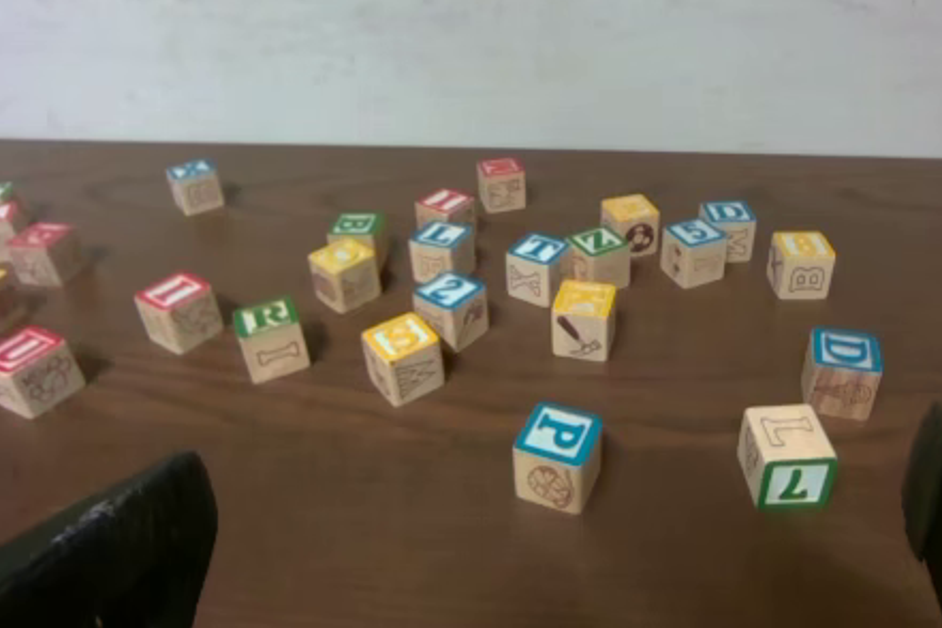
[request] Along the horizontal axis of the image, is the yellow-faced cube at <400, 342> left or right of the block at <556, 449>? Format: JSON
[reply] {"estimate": "left"}
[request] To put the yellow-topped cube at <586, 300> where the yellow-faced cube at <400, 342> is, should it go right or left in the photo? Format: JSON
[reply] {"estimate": "left"}
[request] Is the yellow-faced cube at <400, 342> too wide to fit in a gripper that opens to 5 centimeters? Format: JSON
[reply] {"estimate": false}
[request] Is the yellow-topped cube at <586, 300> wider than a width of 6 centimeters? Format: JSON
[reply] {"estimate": false}
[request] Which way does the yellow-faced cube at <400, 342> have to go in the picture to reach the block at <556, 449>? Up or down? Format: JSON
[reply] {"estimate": "down"}
